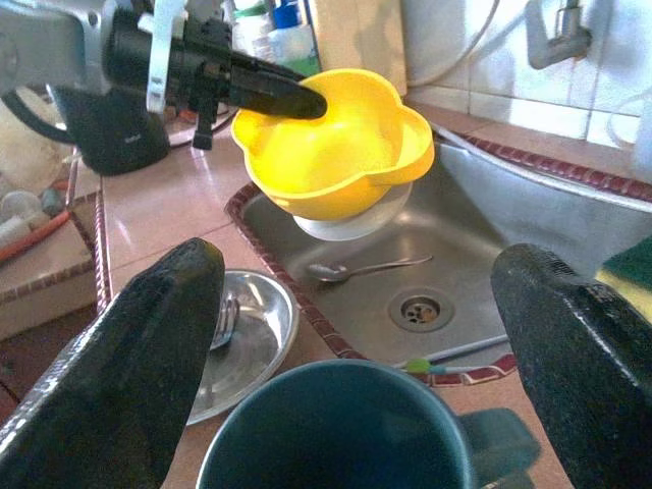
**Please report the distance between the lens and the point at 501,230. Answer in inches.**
Somewhere near 22.1 inches.

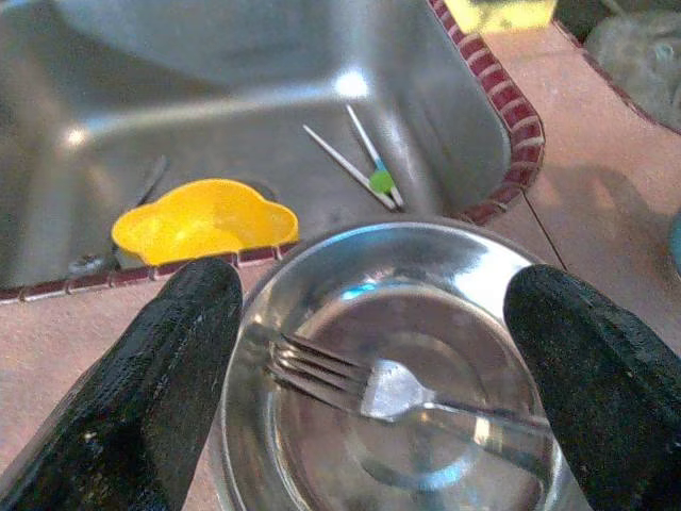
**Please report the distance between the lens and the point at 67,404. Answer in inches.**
Somewhere near 2.4 inches.

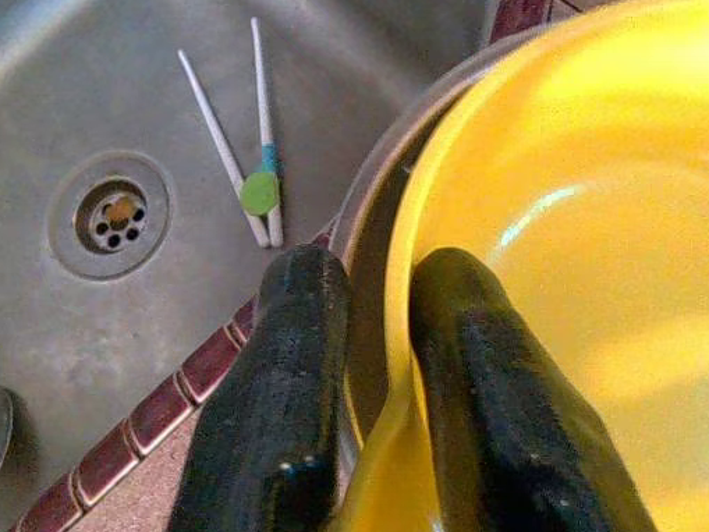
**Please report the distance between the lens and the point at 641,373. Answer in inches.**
Somewhere near 5.0 inches.

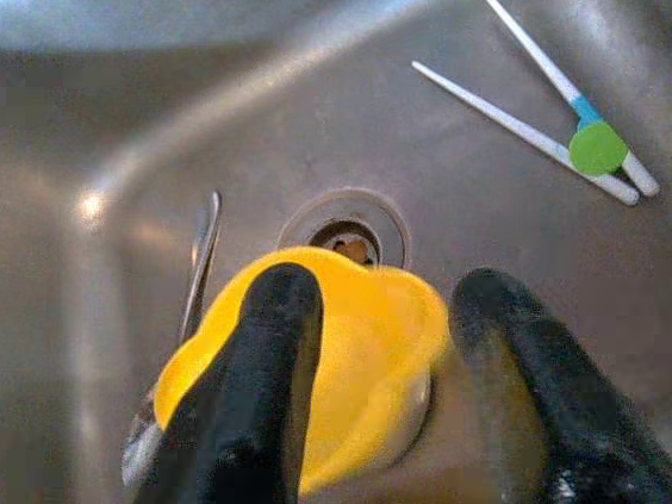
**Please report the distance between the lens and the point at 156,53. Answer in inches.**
Somewhere near 11.8 inches.

